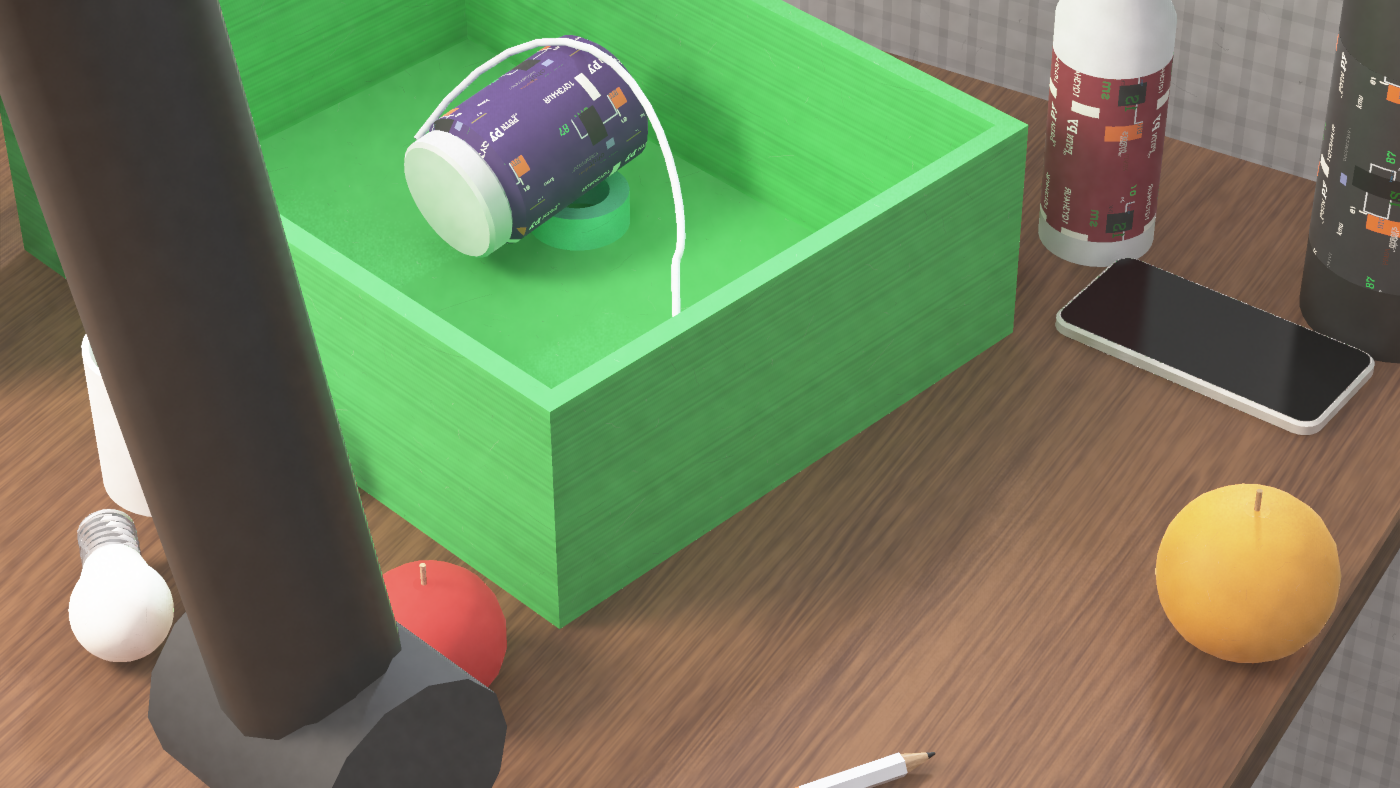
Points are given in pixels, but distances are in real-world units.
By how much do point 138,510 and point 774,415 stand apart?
0.291m

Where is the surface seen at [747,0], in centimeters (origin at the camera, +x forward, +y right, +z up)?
(147.5, 2.3, 19.4)

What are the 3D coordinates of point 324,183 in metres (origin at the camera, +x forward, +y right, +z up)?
(1.557, -0.195, 0.109)

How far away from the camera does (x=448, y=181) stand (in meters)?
1.445

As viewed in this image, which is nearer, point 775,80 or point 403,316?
point 403,316

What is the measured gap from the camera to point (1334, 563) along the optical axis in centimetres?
124.7

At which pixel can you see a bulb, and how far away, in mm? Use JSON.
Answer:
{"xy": [117, 592], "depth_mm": 1251}

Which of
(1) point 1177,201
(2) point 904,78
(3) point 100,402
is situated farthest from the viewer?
(1) point 1177,201

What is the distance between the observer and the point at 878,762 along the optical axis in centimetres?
121.5

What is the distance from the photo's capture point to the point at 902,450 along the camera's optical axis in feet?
4.551

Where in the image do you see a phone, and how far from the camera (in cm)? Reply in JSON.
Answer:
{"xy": [1216, 345], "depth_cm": 143.5}

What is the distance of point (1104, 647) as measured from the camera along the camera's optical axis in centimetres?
128.2

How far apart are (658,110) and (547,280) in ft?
0.438

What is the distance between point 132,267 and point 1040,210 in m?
0.720

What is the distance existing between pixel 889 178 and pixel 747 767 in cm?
35.3

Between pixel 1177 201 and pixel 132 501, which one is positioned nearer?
pixel 132 501

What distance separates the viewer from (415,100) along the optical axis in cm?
161.9

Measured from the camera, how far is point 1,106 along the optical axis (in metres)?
1.462

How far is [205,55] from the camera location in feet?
2.787
